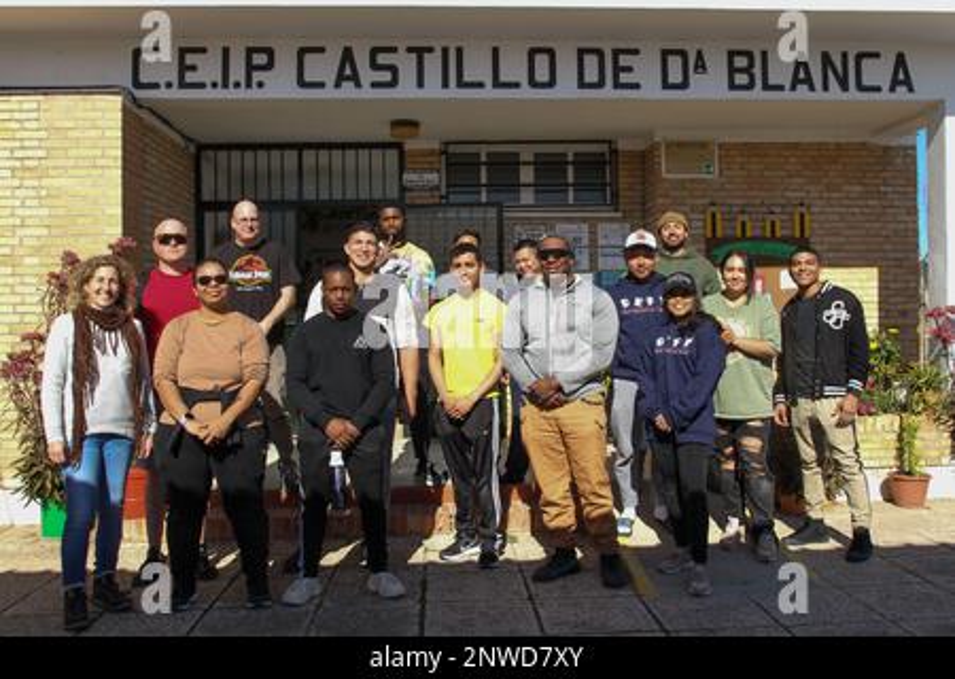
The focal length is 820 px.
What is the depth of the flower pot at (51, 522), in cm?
573.8
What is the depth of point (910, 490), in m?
6.387
